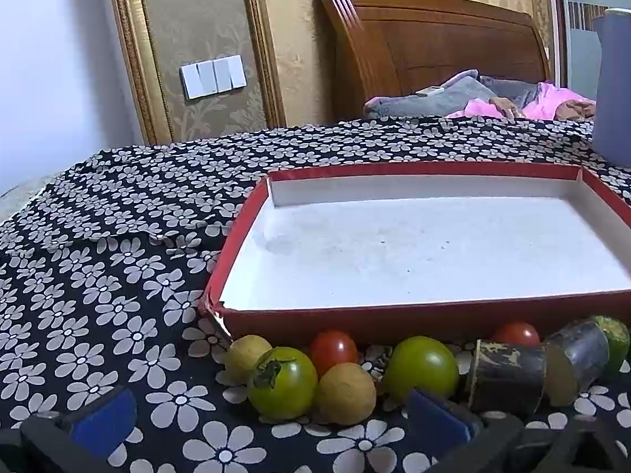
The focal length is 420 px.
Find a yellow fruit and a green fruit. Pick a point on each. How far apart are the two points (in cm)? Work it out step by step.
Yellow fruit: at (345, 392), depth: about 17.4 cm
Green fruit: at (422, 362), depth: about 17.3 cm
Difference across the image: about 3.7 cm
Depth difference = 17.4 - 17.3 = 0.1 cm
Total distance = sqrt(difference across the image^2 + depth difference^2) = sqrt(3.7^2 + 0.1^2) = 3.7 cm
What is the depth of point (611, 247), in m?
0.252
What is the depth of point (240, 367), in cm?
20.4
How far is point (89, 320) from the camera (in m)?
0.284
